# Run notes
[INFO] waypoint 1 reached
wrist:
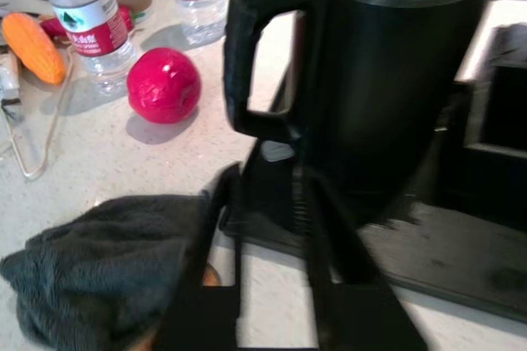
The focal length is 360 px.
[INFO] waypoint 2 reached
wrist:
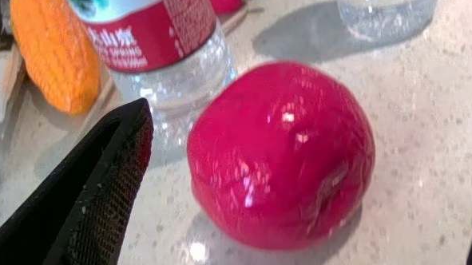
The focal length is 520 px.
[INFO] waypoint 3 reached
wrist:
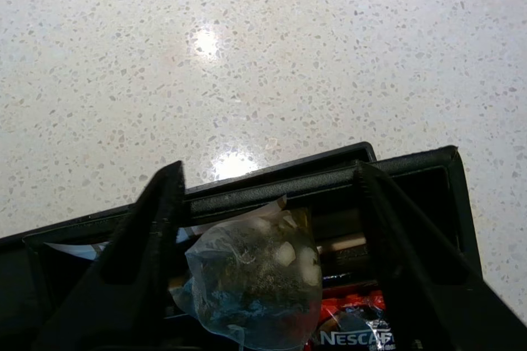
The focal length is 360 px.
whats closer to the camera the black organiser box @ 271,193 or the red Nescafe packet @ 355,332 The black organiser box
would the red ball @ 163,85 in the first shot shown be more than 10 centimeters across No
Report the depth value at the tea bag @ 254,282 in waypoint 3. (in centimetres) 11.4 centimeters
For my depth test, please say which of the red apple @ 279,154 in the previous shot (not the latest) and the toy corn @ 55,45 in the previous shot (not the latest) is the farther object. The toy corn
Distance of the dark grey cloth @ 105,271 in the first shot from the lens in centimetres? 28.2 centimeters
